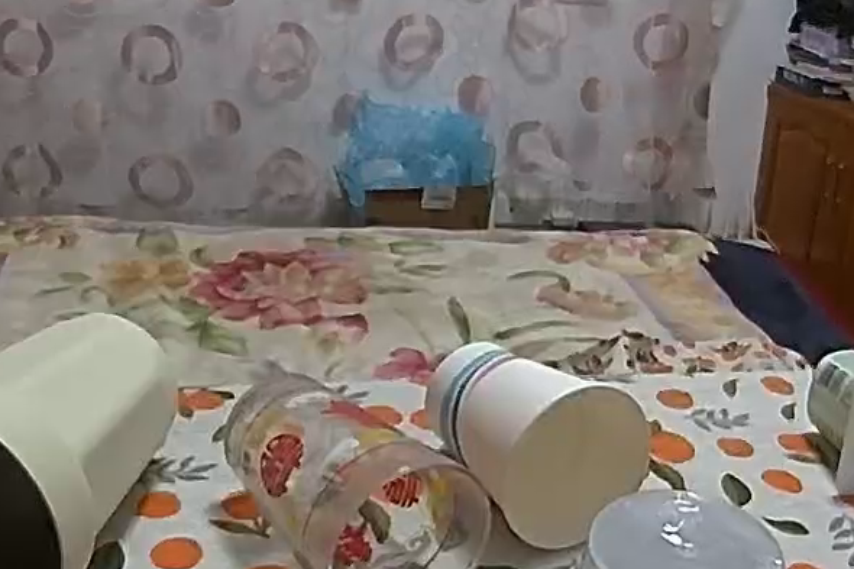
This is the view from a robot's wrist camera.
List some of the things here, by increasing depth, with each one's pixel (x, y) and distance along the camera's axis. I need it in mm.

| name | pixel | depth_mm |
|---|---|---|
| white paper cup | [552, 448] | 329 |
| cardboard box | [462, 207] | 2030 |
| wooden cabinet | [798, 159] | 2090 |
| blue plastic bag | [390, 145] | 2105 |

